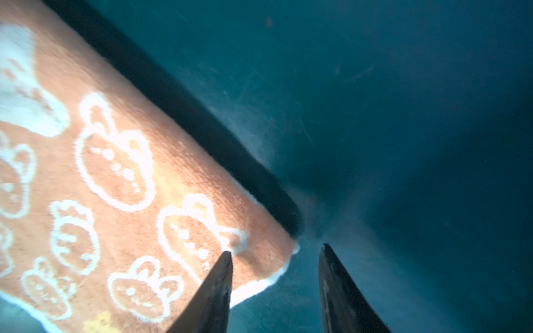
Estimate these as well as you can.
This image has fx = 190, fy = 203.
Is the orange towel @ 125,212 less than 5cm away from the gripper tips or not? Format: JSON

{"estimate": false}

